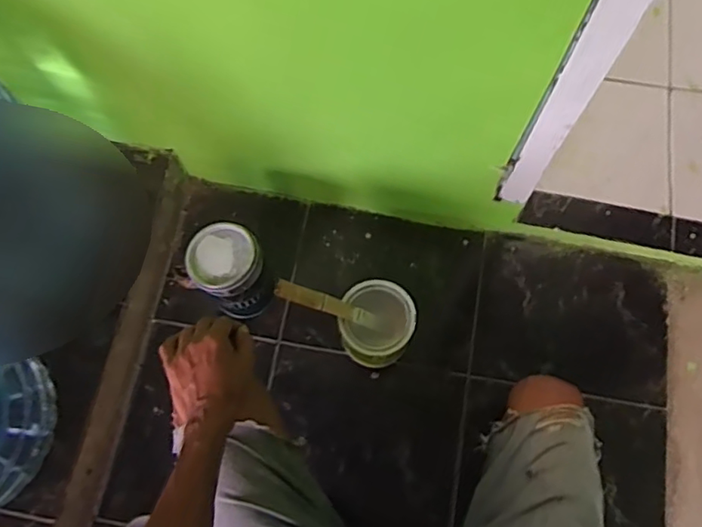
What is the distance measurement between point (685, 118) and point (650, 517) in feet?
2.141

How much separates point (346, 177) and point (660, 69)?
1.994 ft

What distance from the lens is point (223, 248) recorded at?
836mm

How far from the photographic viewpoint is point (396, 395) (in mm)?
915

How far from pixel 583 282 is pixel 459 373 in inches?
9.94

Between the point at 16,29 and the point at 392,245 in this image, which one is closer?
the point at 16,29

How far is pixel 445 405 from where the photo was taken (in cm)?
90.5

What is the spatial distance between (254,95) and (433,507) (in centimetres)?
64.7

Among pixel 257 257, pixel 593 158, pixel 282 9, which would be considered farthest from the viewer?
pixel 593 158

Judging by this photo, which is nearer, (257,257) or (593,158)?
(257,257)

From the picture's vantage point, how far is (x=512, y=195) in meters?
0.880

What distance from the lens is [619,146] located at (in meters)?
1.014

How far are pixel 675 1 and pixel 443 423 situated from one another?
86.7 centimetres

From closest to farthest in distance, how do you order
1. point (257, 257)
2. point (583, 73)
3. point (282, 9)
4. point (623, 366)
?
point (583, 73) < point (282, 9) < point (257, 257) < point (623, 366)

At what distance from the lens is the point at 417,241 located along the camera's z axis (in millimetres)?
992

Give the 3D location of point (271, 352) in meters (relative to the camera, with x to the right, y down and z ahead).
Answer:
(-0.127, 0.143, 0.945)

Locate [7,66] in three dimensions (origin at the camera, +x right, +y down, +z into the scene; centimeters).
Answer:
(-46.8, -26.9, 80.7)

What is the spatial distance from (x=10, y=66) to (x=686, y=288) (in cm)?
106.0

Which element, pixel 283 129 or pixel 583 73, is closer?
pixel 583 73

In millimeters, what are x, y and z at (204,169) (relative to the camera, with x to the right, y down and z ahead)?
(-244, -157, 989)

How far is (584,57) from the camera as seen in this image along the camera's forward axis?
58.0 cm

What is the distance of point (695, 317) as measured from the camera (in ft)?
3.078

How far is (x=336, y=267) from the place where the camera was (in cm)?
97.5
